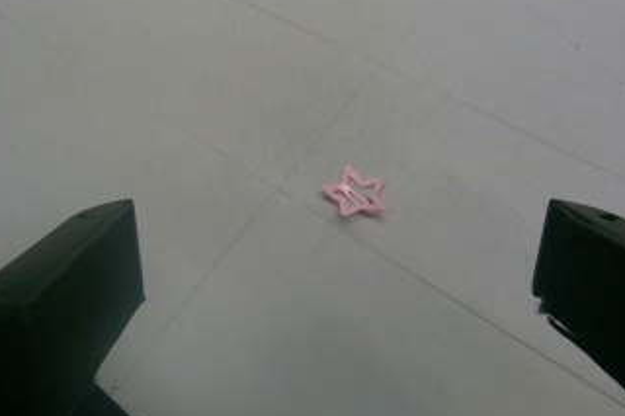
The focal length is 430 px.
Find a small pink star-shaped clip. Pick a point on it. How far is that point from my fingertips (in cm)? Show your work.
Where the fingertips would meet: pixel (331, 215), depth ≈ 11.2 cm
Small pink star-shaped clip: pixel (354, 204), depth ≈ 19.6 cm
Forward = object depth - fingertip depth = 19.6 - 11.2 = 8.4 cm
Right of the fingertips ≈ 1.7 cm
Down from the fingertips ≈ 0.0 cm
Straight-line distance = √(forward² + right² + down²) = √(8.4² + 1.7² + 0.0²) = 8.6 cm
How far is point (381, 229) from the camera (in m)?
0.19
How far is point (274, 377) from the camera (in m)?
0.17
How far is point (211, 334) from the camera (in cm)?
17.4
